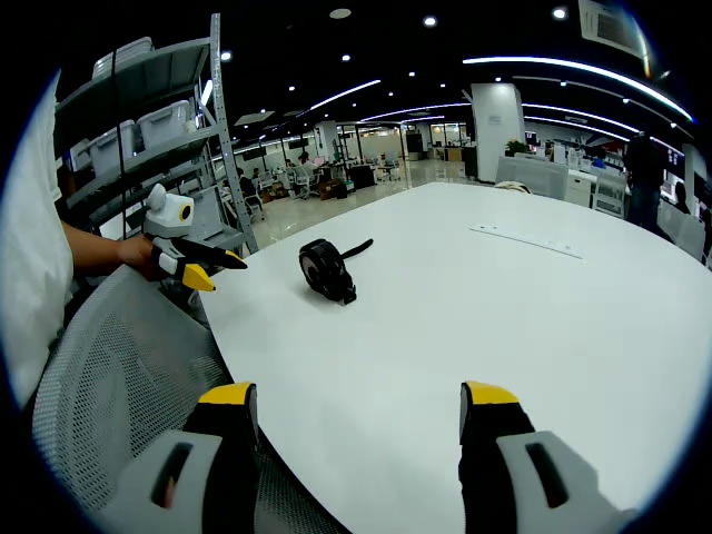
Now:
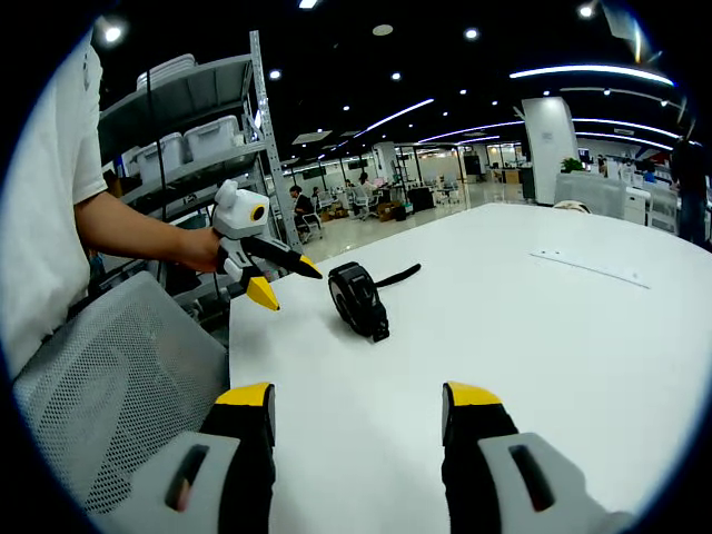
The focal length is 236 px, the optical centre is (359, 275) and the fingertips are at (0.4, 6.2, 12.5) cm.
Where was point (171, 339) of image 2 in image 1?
[160, 327]
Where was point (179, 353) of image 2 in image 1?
[173, 336]
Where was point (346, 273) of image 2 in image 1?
[317, 248]
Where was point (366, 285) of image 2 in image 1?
[335, 257]
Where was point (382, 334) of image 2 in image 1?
[351, 297]
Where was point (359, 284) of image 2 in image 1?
[330, 256]
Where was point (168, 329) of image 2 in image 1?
[155, 318]
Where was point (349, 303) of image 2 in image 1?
[322, 273]
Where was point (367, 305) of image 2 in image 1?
[337, 274]
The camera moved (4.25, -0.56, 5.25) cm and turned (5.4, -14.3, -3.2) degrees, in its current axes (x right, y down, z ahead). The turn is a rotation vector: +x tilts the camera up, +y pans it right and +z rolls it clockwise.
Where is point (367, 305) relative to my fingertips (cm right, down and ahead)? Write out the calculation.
Match in image 1: (337, 274)
Lens distortion: small
Corrected for the turn = (337, 274) rotated by (-5.4, 14.3, 3.2) degrees = (396, 297)
Shift in x = 396 − 367 = 29 px
Pixels from centre = 396 − 359 = 37 px
Depth = (focal length × move right − pixels from centre × move ahead) / shift = (236 × 4.25 − 37 × 5.25) / 29 = (1003 − 194.25) / 29 = 808.75 / 29 = 27.9 cm
Right of the camera = (x − centre x) × depth / focal length = (367 − 359) × 27.9 / 236 = 0.9 cm
Down from the camera = (y − centre y) × depth / focal length = (305 − 275) × 27.9 / 236 = 3.5 cm
From the fingertips = (right, down, depth) − fingertips = (0.9, 3.5, 27.9) − (0.4, 6.2, 12.5) = (0.5, -2.7, 15.4) cm
Would the fingertips close on that exact spot? no
